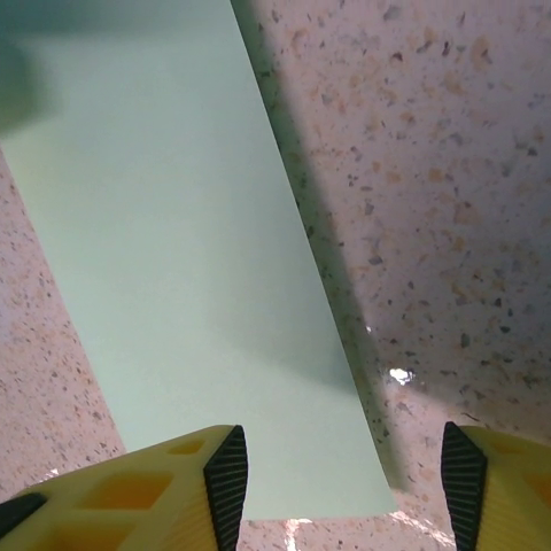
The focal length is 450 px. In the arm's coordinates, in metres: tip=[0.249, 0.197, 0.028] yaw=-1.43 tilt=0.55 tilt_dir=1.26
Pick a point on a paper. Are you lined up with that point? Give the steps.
Paper: at (141, 152)
Spot straight below the gripper: (385, 402)
Gap right in the picture ≈ -0.077 m
Gap up in the picture ≈ 0.062 m
Picture right, in the arm's axes = (cos(yaw), sin(yaw)) = (cos(-1.43), sin(-1.43)) = (0.140, -0.990)
Picture up, in the arm's axes = (-sin(yaw), cos(yaw)) = (0.990, 0.140)
Move = gap right × picture right + gap up × picture up = -0.077 × (0.140, -0.990) + 0.062 × (0.990, 0.140) = (0.051, 0.085) m
Goal = tip + move = (0.249, 0.197) + (0.051, 0.085) = (0.300, 0.282) m
Distance to move = √(0.051² + 0.085²) = 0.099 m
Lined up (within 0.02 m)? 0.099 ≥ 0.02, so no
